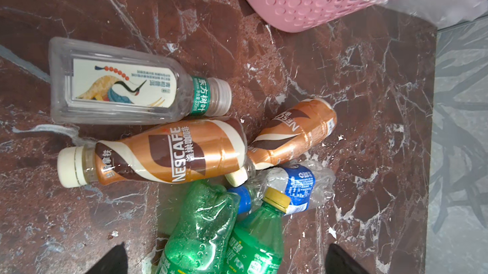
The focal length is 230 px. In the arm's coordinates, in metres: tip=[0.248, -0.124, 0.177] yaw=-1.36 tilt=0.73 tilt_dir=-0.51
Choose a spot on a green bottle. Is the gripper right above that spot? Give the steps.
Green bottle: at (188, 272)
Spot straight below the gripper: (141, 191)
Gap right in the image ≈ 0.031 m
Gap up in the image ≈ -0.063 m
Image right, in the arm's axes = (cos(yaw), sin(yaw)) = (cos(-1.36), sin(-1.36)) = (0.209, -0.978)
Image up, in the arm's axes = (-sin(yaw), cos(yaw)) = (0.978, 0.209)
Move = gap right × image right + gap up × image up = 0.031 × (0.209, -0.978) + (-0.063) × (0.978, 0.209) = (-0.055, -0.043) m
New position = tip + move = (0.248, -0.124) + (-0.055, -0.043) = (0.193, -0.167) m
Length of the move = √((-0.055)² + (-0.043)²) = 0.070 m
Lined up (within 0.02 m)? 0.070 ≥ 0.02, so no
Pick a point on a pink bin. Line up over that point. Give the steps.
Pink bin: at (295, 2)
Spot straight below the gripper: (141, 191)
Gap right in the image ≈ 0.160 m
Gap up in the image ≈ 0.206 m
Image right, in the arm's axes = (cos(yaw), sin(yaw)) = (cos(-1.36), sin(-1.36)) = (0.209, -0.978)
Image up, in the arm's axes = (-sin(yaw), cos(yaw)) = (0.978, 0.209)
Move = gap right × image right + gap up × image up = 0.160 × (0.209, -0.978) + 0.206 × (0.978, 0.209) = (0.235, -0.113) m
New position = tip + move = (0.248, -0.124) + (0.235, -0.113) = (0.483, -0.237) m
Length of the move = √(0.235² + (-0.113)²) = 0.261 m
Lined up already (within 0.02 m)? 0.261 ≥ 0.02, so no
